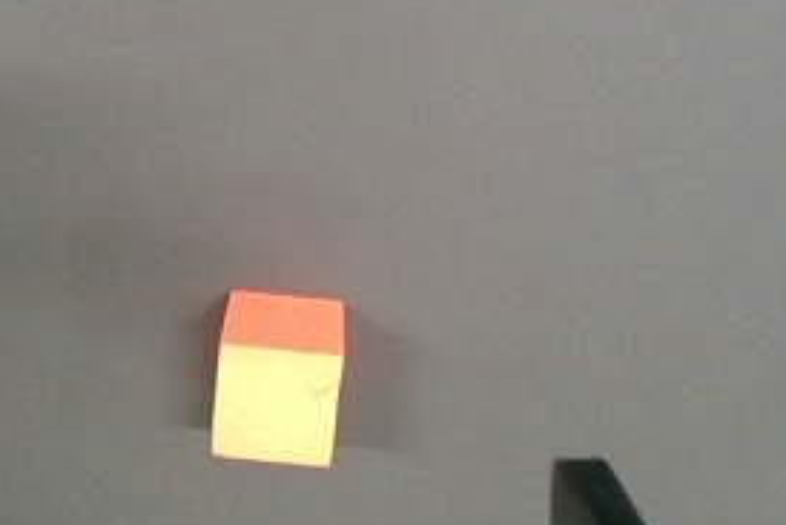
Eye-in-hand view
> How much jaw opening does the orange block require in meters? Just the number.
0.058
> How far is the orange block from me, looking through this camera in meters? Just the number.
0.545
